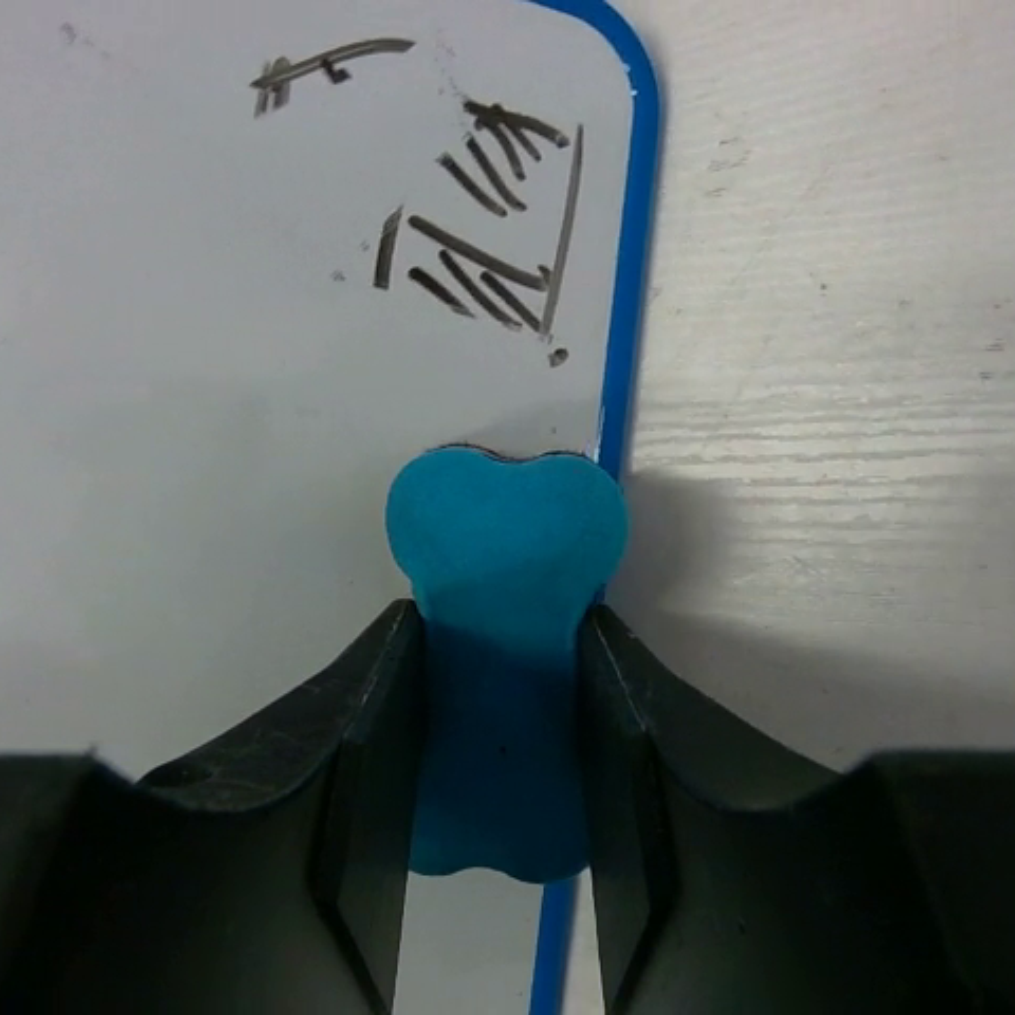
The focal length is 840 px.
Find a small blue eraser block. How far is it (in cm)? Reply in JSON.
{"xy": [508, 548], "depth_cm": 12.7}
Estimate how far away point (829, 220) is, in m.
0.147
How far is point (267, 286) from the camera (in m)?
0.215
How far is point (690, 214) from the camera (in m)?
0.160
